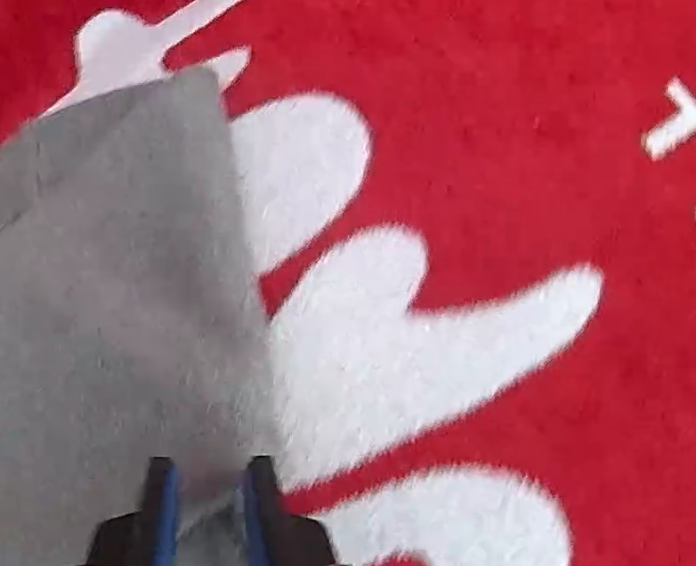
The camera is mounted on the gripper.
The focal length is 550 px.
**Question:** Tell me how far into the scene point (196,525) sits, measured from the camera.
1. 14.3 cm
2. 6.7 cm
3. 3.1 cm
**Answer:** 1.

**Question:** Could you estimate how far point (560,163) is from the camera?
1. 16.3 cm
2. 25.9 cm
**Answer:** 1.

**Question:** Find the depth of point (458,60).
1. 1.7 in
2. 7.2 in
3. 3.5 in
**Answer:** 2.

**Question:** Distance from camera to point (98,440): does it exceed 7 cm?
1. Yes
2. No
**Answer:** 1.

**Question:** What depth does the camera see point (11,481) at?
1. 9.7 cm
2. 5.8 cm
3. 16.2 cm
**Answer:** 3.

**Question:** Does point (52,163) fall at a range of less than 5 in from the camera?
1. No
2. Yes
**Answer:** 1.

